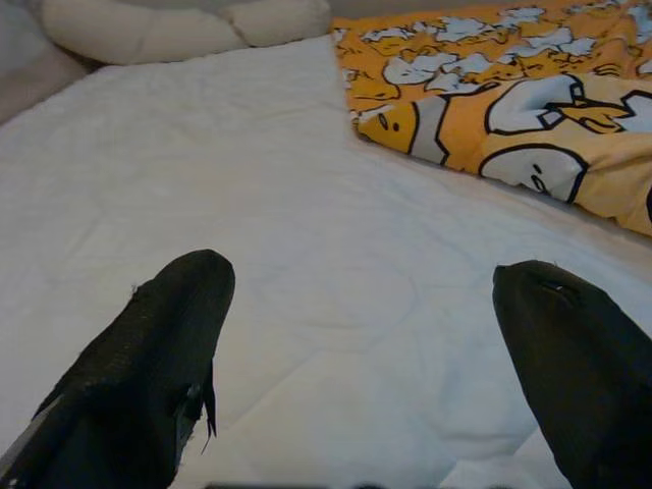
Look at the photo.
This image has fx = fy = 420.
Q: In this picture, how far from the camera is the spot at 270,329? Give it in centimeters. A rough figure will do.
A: 34
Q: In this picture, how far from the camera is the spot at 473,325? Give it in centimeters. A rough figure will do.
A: 32
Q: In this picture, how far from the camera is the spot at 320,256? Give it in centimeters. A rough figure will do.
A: 40
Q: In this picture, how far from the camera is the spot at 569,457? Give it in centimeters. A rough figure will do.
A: 7
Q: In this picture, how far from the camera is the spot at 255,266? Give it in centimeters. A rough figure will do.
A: 41
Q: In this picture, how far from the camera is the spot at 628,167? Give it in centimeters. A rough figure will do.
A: 35
